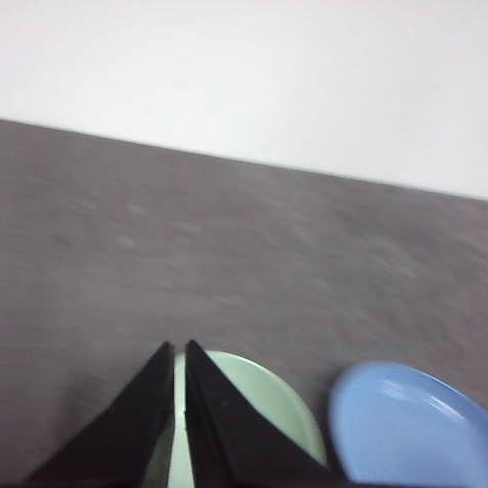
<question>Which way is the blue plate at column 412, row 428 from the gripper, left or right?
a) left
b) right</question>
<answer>b</answer>
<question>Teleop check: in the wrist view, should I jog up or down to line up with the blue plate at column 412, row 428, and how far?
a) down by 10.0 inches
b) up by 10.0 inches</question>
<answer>a</answer>
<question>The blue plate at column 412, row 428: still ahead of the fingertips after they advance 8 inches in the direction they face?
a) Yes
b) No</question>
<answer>a</answer>
